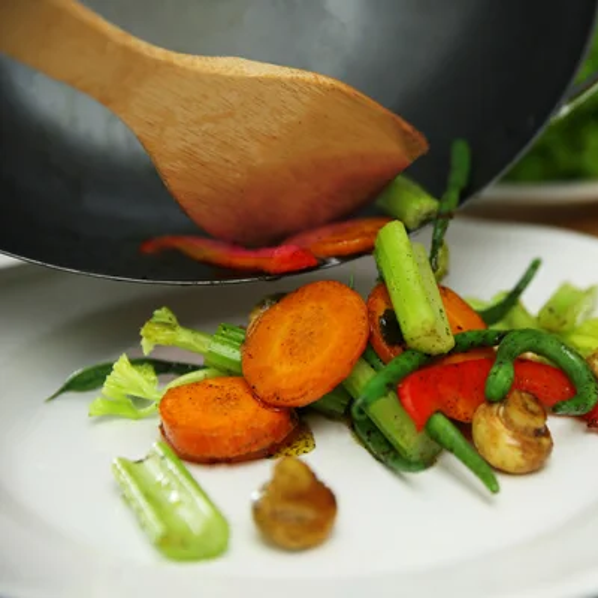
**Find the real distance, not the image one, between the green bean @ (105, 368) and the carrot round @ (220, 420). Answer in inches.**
2.1 inches

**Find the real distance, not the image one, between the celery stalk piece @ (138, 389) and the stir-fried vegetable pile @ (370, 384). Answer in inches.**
2.9 inches

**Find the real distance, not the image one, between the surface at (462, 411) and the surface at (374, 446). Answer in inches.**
1.1 inches

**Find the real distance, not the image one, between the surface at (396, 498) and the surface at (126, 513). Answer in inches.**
2.8 inches

